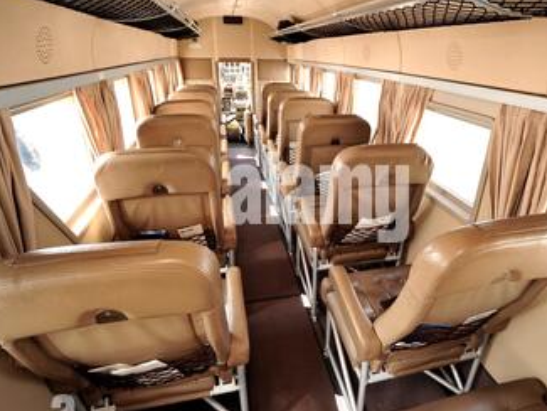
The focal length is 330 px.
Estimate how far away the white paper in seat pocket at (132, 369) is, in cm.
132.4
